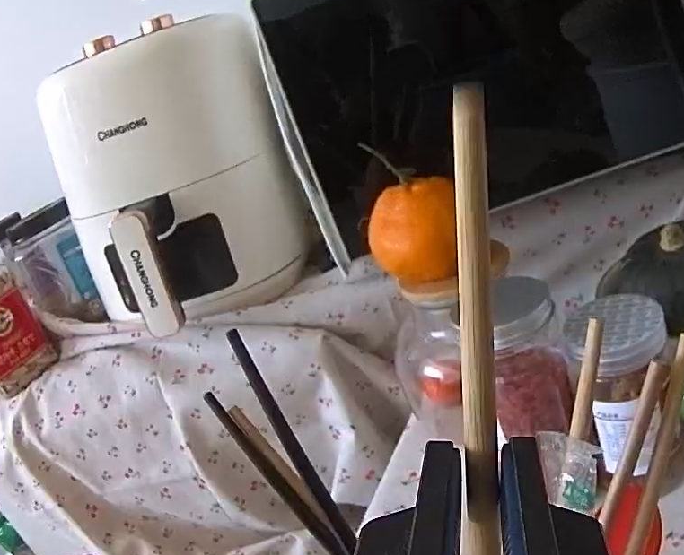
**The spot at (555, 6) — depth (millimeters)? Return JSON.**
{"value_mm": 505}

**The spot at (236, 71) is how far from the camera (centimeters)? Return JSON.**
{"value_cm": 63.9}

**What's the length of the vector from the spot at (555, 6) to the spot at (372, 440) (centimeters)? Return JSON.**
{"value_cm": 43.0}

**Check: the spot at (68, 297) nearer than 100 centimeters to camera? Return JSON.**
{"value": true}

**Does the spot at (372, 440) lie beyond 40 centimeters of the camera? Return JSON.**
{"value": true}

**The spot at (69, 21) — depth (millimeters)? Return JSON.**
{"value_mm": 824}

